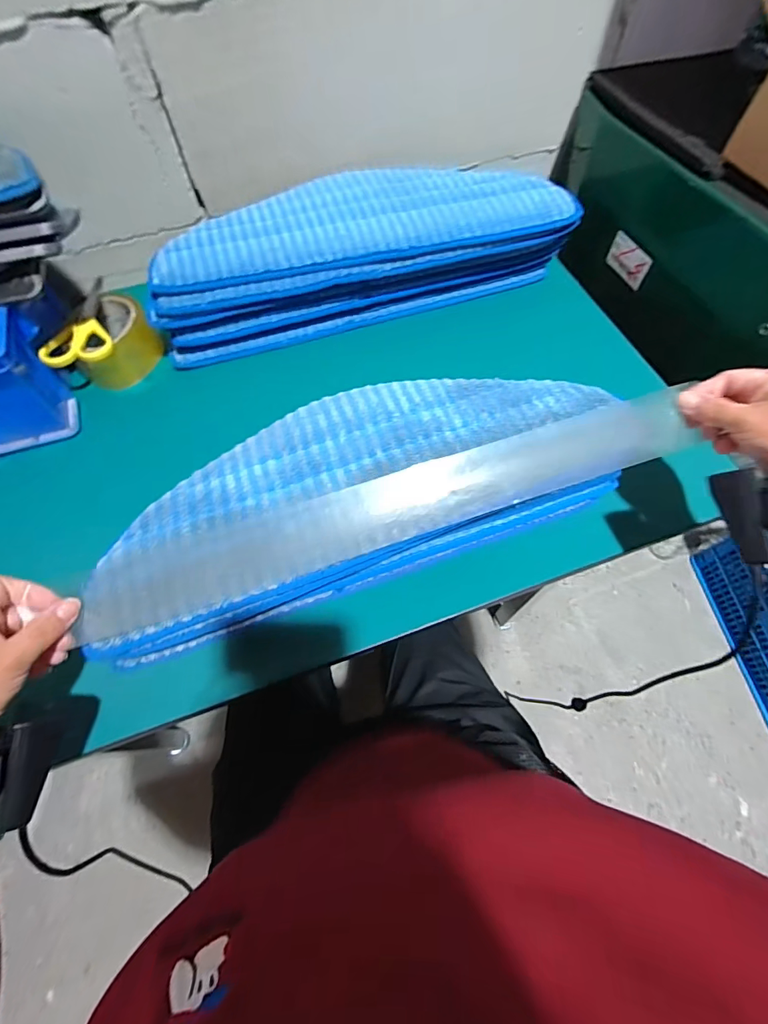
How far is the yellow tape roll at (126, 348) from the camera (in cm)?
55.0
